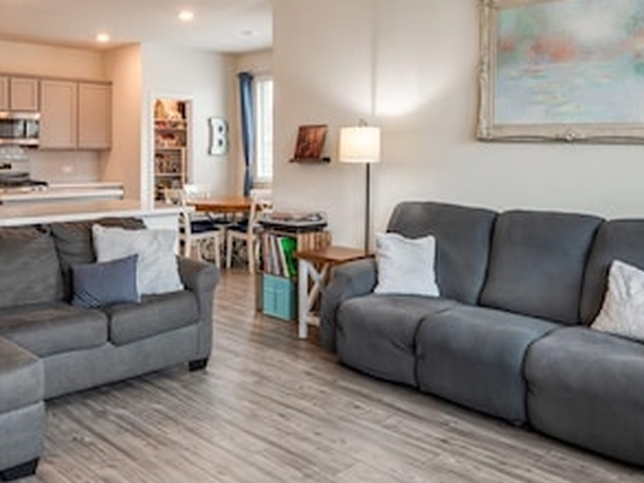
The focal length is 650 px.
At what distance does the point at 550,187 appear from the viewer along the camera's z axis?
4238 mm

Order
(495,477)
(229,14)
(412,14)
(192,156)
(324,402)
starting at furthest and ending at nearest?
(192,156) > (229,14) > (412,14) > (324,402) > (495,477)

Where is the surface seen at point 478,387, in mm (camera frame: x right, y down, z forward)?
(777, 726, 3507)

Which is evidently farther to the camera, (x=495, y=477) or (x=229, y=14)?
(x=229, y=14)

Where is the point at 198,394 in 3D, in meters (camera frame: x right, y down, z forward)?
(-0.71, 0.85, 3.75)

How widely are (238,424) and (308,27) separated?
137 inches

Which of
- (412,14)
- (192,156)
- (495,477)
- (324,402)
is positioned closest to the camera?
(495,477)

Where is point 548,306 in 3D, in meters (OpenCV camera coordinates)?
(1.26, 0.35, 3.88)

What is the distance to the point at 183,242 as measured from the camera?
6.83m

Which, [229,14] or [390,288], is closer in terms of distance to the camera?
[390,288]

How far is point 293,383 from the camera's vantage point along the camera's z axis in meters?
3.97

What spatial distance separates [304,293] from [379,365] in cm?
106

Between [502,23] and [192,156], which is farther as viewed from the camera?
[192,156]

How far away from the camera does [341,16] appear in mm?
5218

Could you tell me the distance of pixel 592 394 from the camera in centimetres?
312

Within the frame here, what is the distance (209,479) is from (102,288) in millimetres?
1377

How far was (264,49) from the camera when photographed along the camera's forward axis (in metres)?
8.54

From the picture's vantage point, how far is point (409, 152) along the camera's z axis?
491 centimetres

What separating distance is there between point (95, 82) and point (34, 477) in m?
6.59

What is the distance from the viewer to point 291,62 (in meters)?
5.66

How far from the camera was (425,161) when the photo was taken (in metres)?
4.83

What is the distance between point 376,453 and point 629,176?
219 centimetres

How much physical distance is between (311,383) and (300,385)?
77 millimetres
